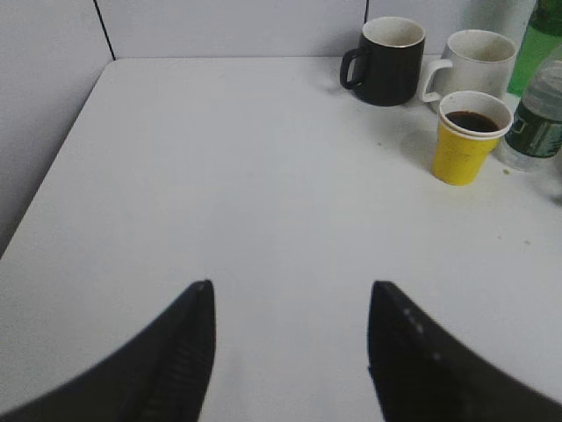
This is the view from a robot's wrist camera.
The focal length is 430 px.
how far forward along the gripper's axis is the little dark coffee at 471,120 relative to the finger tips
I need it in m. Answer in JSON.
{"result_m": 0.380}
